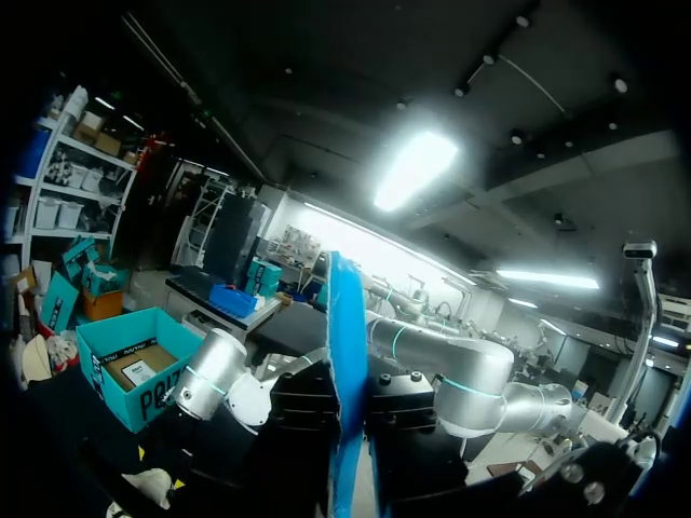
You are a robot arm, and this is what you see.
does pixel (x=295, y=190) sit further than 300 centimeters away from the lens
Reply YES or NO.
YES
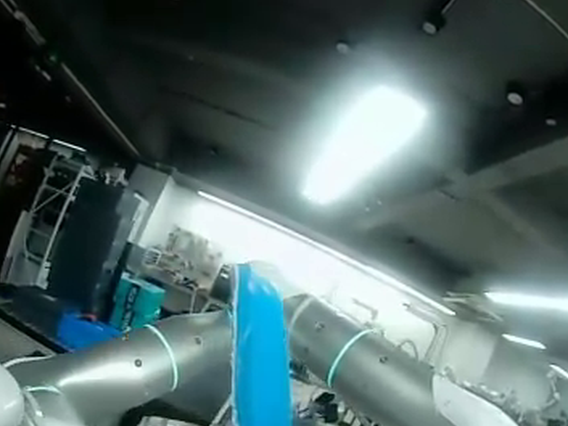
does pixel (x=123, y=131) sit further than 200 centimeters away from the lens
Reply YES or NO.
YES
